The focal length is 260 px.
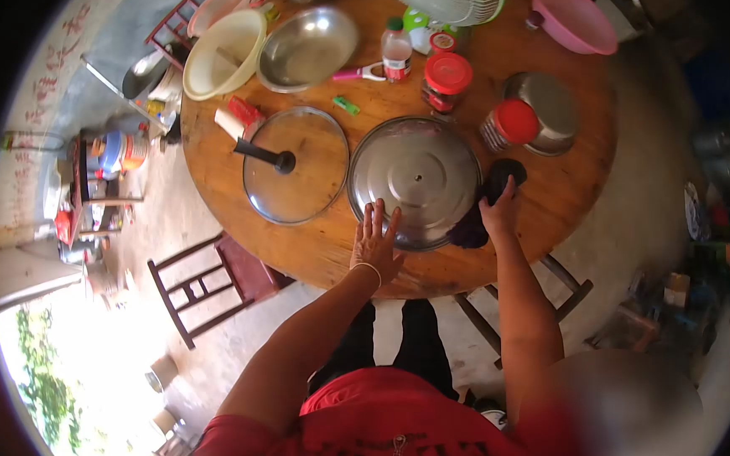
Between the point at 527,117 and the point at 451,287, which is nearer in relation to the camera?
the point at 527,117

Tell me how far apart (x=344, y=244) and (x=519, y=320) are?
43.9cm

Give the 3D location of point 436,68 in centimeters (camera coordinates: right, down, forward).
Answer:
(13.9, -33.0, 43.9)

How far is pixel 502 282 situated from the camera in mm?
379

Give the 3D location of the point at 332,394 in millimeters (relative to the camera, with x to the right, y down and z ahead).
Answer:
(-60, 282, 369)

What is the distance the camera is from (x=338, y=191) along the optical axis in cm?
62.1

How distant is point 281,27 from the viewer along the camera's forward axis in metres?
0.55

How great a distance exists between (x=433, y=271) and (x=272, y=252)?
41.9cm

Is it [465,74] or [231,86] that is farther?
[231,86]

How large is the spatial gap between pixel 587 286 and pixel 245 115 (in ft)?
3.62

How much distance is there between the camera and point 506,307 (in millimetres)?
336

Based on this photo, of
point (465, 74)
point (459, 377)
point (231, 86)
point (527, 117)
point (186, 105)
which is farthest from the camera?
point (459, 377)

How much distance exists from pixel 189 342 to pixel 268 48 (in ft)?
3.36

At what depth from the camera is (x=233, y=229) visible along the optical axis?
0.67 metres

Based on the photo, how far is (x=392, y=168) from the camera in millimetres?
527

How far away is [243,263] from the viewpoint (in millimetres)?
1069

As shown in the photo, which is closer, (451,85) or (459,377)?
(451,85)

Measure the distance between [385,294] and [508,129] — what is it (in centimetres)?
47.8

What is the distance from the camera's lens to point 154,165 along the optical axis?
1516 millimetres

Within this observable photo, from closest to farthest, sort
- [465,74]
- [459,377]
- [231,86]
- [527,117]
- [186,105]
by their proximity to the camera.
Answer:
[527,117] → [465,74] → [231,86] → [186,105] → [459,377]

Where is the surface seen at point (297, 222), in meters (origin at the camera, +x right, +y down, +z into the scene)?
(-0.171, -0.016, 0.640)

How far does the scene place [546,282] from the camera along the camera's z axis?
41.85 inches

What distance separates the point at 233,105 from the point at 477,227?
70.9 cm
